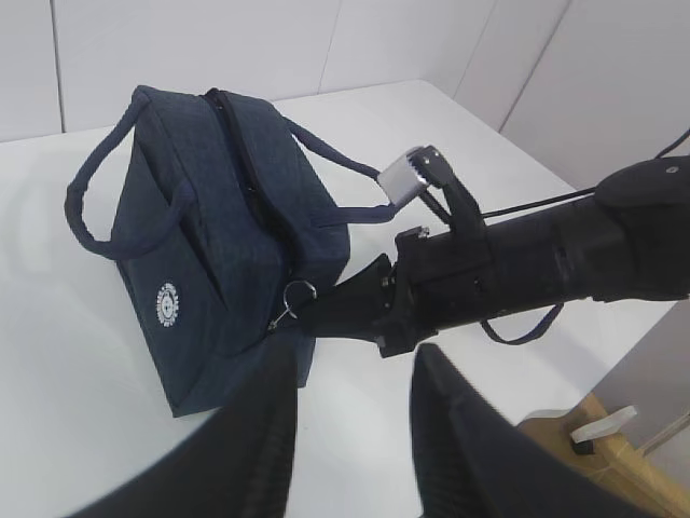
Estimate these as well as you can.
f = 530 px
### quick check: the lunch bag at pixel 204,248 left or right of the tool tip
left

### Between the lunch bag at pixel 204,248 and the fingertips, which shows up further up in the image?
the lunch bag at pixel 204,248

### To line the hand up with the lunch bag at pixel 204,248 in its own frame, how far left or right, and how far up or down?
left 9.9 centimetres, down 6.0 centimetres

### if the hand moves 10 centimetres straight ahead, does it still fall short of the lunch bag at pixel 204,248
yes

